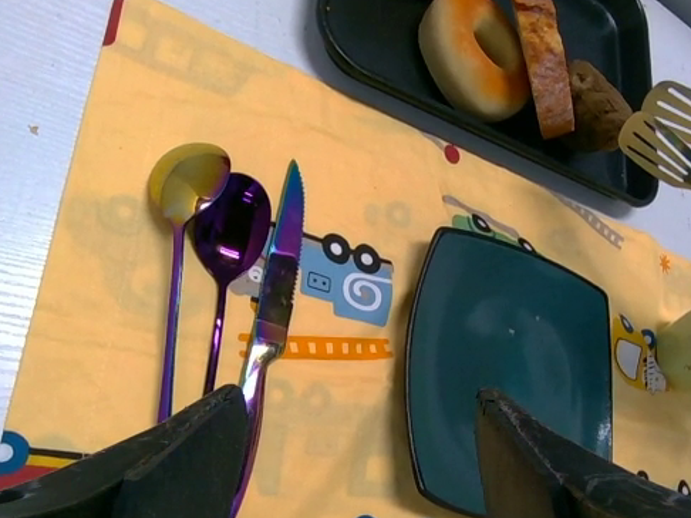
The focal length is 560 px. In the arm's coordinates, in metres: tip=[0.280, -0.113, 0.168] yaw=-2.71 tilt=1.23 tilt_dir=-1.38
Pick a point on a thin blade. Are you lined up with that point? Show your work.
Thin blade: pixel (280, 273)
Spot straight below the gripper: (195, 440)
Error right in the picture ≈ 0.037 m
Error up in the picture ≈ 0.092 m
Picture right, in the arm's axes = (cos(yaw), sin(yaw)) = (cos(-2.71), sin(-2.71)) = (-0.908, -0.418)
Picture up, in the arm's axes = (-sin(yaw), cos(yaw)) = (0.418, -0.908)
Move = error right * picture right + error up * picture up = 0.037 * (-0.908, -0.418) + 0.092 * (0.418, -0.908) = (0.005, -0.099) m
Goal = tip + move = (0.280, -0.113) + (0.005, -0.099) = (0.285, -0.212) m
Length of the move = sqrt(0.005^2 + (-0.099)^2) = 0.099 m
Lined up (within 0.02 m)? 0.099 >= 0.02, so no
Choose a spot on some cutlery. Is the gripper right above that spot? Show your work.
Cutlery: pixel (229, 231)
Spot straight below the gripper: (195, 440)
Error right in the picture ≈ 0.001 m
Error up in the picture ≈ 0.103 m
Picture right, in the arm's axes = (cos(yaw), sin(yaw)) = (cos(-2.71), sin(-2.71)) = (-0.908, -0.418)
Picture up, in the arm's axes = (-sin(yaw), cos(yaw)) = (0.418, -0.908)
Move = error right * picture right + error up * picture up = 0.001 * (-0.908, -0.418) + 0.103 * (0.418, -0.908) = (0.042, -0.094) m
Goal = tip + move = (0.280, -0.113) + (0.042, -0.094) = (0.322, -0.207) m
Length of the move = sqrt(0.042^2 + (-0.094)^2) = 0.103 m
Lined up (within 0.02 m)? 0.103 >= 0.02, so no
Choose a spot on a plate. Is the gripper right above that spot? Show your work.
Plate: pixel (505, 320)
Spot straight below the gripper: (195, 440)
Error right in the picture ≈ 0.196 m
Error up in the picture ≈ 0.089 m
Picture right, in the arm's axes = (cos(yaw), sin(yaw)) = (cos(-2.71), sin(-2.71)) = (-0.908, -0.418)
Picture up, in the arm's axes = (-sin(yaw), cos(yaw)) = (0.418, -0.908)
Move = error right * picture right + error up * picture up = 0.196 * (-0.908, -0.418) + 0.089 * (0.418, -0.908) = (-0.141, -0.163) m
Goal = tip + move = (0.280, -0.113) + (-0.141, -0.163) = (0.139, -0.276) m
Length of the move = sqrt((-0.141)^2 + (-0.163)^2) = 0.216 m
Lined up (within 0.02 m)? 0.216 >= 0.02, so no
